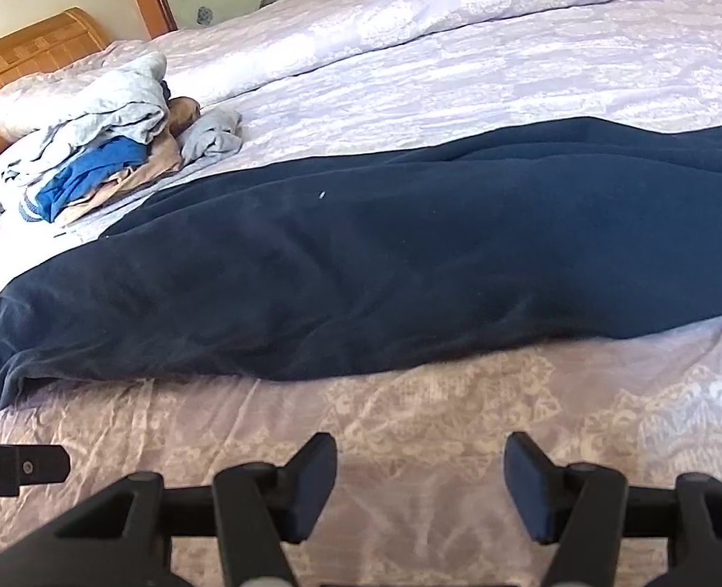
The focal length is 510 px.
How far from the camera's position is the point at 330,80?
72.3 cm

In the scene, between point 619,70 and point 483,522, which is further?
point 619,70

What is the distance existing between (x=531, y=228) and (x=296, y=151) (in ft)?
1.023

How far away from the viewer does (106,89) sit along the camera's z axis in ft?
1.802

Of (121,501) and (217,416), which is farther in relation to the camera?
(217,416)

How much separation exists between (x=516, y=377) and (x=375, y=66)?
0.658 metres

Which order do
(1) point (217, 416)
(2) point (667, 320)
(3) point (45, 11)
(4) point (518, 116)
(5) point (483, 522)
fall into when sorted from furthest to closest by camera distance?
(3) point (45, 11) → (4) point (518, 116) → (1) point (217, 416) → (2) point (667, 320) → (5) point (483, 522)

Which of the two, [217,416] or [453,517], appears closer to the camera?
[453,517]

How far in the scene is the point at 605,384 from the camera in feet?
0.528

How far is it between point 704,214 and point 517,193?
0.089 m

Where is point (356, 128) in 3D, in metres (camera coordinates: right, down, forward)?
(-0.006, -0.157, 0.480)

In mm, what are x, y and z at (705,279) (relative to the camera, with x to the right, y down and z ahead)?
(138, -7, 176)

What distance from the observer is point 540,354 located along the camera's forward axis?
0.601ft

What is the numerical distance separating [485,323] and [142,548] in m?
0.163

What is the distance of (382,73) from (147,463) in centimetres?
61.2

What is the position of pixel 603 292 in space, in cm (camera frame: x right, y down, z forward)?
(9.7, -0.1, 19.3)

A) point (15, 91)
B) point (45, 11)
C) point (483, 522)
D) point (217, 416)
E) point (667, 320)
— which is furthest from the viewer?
point (45, 11)

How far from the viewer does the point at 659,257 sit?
0.191 meters

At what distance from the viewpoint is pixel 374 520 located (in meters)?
0.147

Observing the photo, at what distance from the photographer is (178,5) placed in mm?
2131

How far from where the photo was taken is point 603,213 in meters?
0.211

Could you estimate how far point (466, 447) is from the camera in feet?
0.524

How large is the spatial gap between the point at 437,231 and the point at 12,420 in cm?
27.8
